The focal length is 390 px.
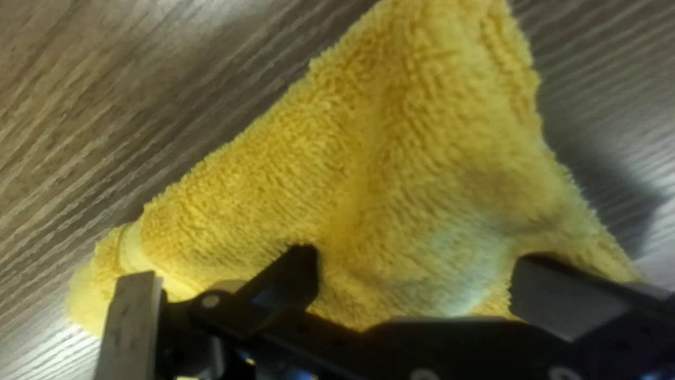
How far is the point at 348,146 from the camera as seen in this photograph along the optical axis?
4.94 inches

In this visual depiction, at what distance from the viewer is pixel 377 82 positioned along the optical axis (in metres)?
0.116

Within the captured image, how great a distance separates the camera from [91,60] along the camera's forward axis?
0.134 m

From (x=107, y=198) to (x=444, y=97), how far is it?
0.138m

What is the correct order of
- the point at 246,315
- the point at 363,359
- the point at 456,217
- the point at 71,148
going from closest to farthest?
the point at 363,359 < the point at 246,315 < the point at 456,217 < the point at 71,148

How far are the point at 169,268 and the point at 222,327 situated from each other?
6.4 cm

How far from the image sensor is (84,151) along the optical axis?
15.1 centimetres

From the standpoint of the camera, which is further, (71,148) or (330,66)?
(71,148)

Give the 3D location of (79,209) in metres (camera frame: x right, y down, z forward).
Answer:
(-0.110, 0.008, 0.165)

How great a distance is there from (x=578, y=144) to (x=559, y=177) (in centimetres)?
1.6

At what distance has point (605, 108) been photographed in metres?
0.116

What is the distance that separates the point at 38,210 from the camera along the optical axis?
16.7cm

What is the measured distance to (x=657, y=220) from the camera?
130 millimetres

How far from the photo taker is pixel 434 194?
4.63 inches

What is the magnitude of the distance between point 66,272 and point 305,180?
13.4 cm

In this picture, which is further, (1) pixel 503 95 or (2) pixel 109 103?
(2) pixel 109 103

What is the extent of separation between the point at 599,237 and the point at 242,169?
4.59 inches

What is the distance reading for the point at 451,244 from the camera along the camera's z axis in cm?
12.4

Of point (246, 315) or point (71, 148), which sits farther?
point (71, 148)

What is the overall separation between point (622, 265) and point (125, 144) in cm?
17.3

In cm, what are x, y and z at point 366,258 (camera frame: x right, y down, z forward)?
(0.9, 2.3, 12.9)

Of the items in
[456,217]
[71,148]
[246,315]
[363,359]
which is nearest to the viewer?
[363,359]

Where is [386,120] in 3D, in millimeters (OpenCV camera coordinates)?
(15, -22, 117)
